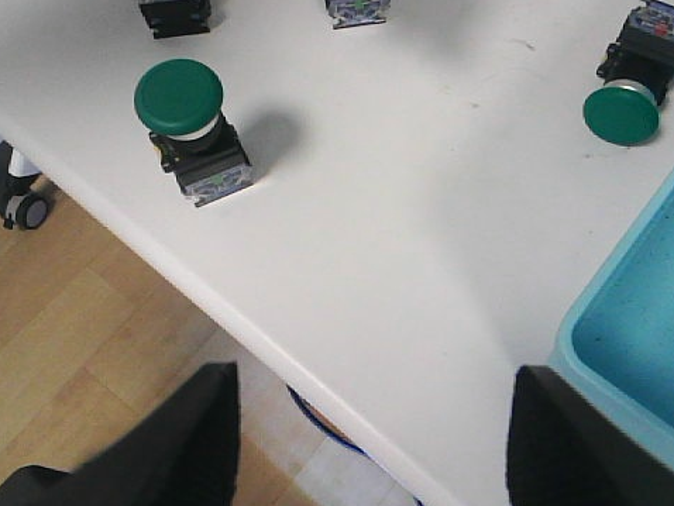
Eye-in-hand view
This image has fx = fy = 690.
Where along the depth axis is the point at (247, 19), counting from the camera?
around 41.4 centimetres

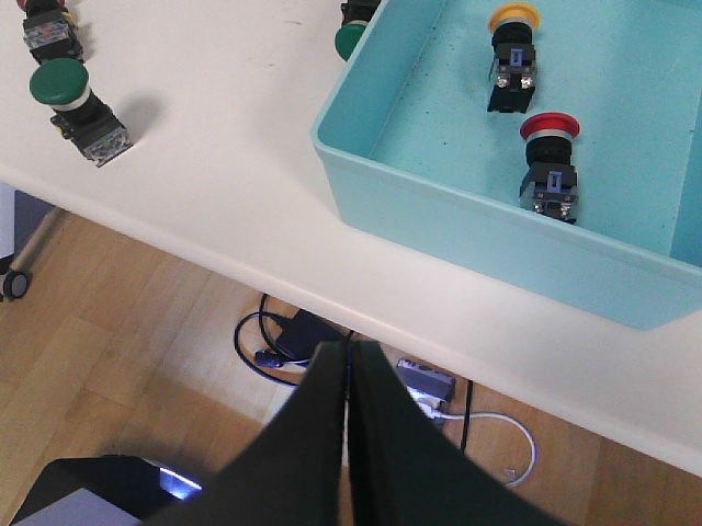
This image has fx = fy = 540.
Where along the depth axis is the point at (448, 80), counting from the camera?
around 43.6 centimetres

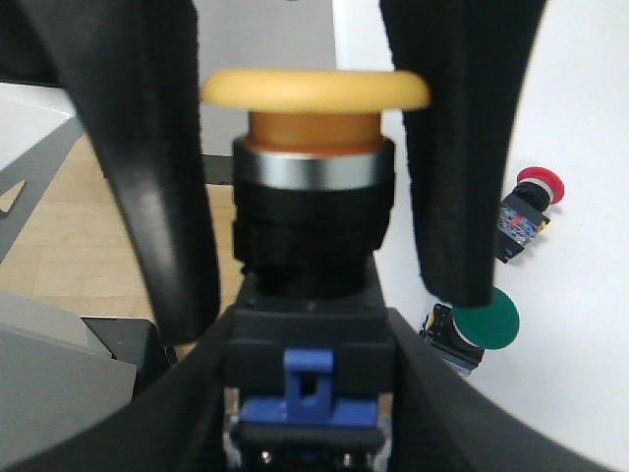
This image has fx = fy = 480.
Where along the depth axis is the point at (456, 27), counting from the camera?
around 7.1 centimetres

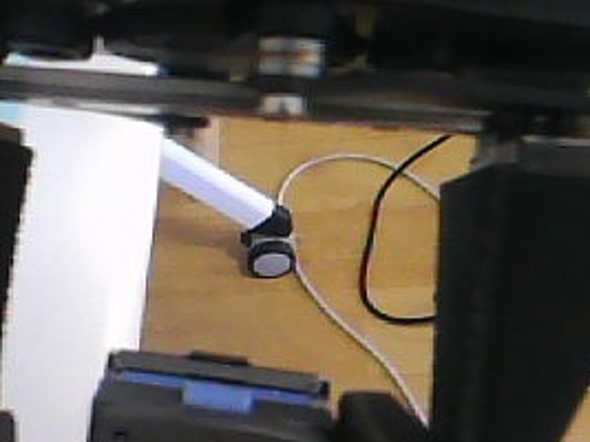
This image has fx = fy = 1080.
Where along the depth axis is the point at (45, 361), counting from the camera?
around 41.1 centimetres

